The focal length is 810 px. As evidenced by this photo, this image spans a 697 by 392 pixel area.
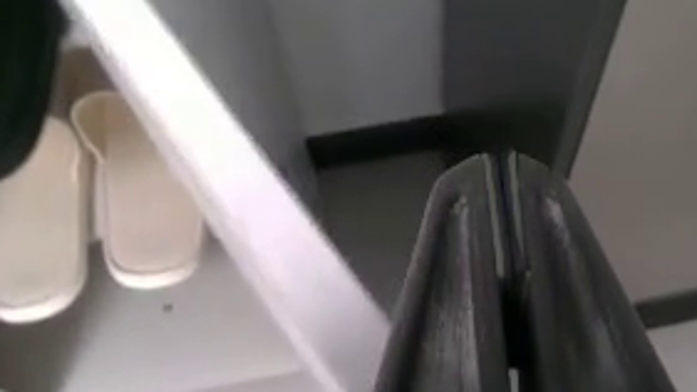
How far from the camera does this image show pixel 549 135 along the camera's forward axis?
506 millimetres

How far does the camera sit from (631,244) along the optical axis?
0.69 meters

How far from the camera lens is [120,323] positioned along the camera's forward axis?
894 millimetres

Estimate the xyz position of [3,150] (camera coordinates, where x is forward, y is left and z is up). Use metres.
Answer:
(0.420, 0.167, 0.022)

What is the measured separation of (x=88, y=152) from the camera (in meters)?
0.68

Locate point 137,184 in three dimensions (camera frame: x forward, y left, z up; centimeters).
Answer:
(66.9, 16.5, 0.8)

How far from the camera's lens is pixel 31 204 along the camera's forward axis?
67.0cm

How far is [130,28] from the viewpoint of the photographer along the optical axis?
0.16 meters

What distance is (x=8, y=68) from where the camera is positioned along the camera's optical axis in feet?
1.42

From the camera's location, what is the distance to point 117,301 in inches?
35.48

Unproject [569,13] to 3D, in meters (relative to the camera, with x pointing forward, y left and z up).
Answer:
(0.413, -0.114, 0.094)

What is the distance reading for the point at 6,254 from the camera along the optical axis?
657 millimetres
